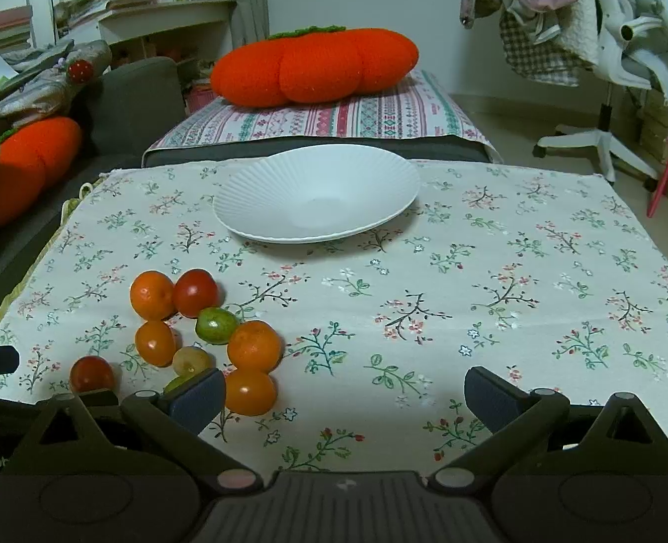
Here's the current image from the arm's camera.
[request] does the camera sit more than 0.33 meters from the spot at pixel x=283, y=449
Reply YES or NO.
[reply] NO
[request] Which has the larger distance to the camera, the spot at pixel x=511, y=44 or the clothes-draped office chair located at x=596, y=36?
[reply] spot at pixel x=511, y=44
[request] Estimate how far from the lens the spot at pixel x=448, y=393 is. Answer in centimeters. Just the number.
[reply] 22.1
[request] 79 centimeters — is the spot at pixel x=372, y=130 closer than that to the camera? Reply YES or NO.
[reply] YES
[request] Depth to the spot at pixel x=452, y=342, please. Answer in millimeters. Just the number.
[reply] 252
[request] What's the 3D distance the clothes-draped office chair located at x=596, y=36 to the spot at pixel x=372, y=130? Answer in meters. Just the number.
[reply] 0.882
